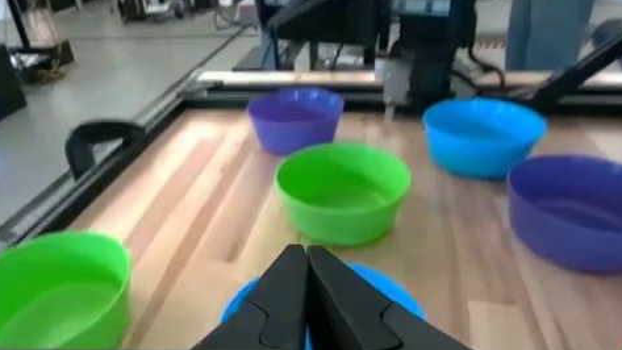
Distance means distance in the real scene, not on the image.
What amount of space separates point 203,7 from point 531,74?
5.522 m

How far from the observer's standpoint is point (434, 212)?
16.55 inches

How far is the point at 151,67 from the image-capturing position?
4012 mm

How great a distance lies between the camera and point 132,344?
29.2 cm

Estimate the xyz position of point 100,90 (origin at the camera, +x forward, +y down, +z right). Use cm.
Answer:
(354.2, -73.1, -181.1)

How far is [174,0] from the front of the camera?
5402mm

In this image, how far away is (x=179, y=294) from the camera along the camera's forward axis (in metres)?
0.333

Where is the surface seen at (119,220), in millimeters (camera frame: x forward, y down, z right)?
(421, 47, -198)

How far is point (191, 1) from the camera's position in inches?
214.68

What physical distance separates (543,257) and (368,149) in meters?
0.178

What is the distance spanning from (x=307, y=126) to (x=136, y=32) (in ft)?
17.617

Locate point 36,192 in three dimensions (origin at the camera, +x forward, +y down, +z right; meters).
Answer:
(2.183, 0.095, -1.497)

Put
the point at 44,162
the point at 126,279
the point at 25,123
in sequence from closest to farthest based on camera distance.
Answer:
the point at 126,279
the point at 44,162
the point at 25,123

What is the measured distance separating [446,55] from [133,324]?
49.7 cm

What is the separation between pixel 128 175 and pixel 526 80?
579 mm

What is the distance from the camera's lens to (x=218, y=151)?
0.547m

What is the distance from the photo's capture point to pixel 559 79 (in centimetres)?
58.5

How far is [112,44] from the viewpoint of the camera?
480.5 centimetres

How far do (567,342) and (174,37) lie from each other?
5203 mm

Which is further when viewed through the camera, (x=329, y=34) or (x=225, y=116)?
(x=225, y=116)

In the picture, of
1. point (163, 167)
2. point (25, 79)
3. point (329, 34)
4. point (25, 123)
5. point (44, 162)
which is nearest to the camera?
point (329, 34)

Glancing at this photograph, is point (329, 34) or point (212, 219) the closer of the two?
point (329, 34)

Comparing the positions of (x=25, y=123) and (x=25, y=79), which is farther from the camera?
(x=25, y=79)
